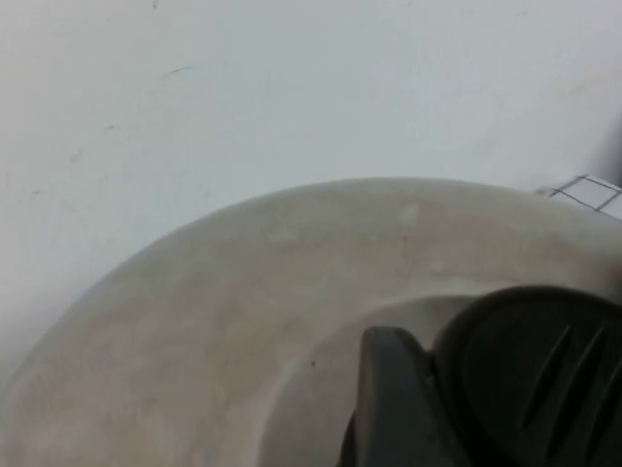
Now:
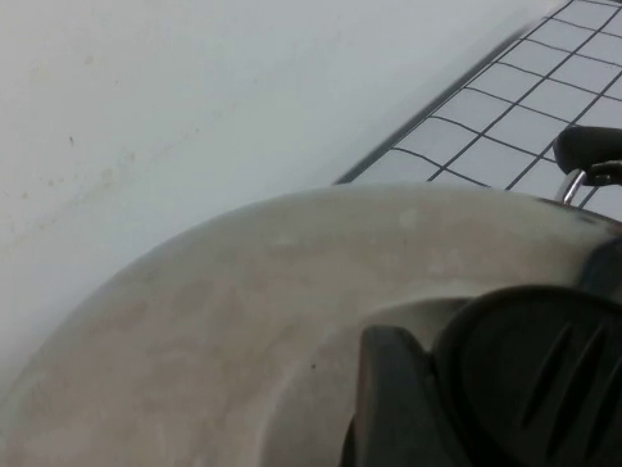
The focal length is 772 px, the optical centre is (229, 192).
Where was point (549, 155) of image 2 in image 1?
hidden
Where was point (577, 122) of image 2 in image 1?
hidden
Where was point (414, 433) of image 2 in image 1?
on the gripper
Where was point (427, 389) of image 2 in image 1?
on the gripper
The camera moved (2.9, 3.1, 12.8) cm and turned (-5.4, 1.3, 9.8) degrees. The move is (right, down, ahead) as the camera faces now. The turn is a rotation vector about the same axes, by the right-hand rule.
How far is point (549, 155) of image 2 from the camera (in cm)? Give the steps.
Same point in image 1: hidden, so can't triangulate
Depth ≈ 42.1 cm
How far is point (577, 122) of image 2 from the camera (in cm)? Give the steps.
Same point in image 1: hidden, so can't triangulate
Depth ≈ 44.6 cm
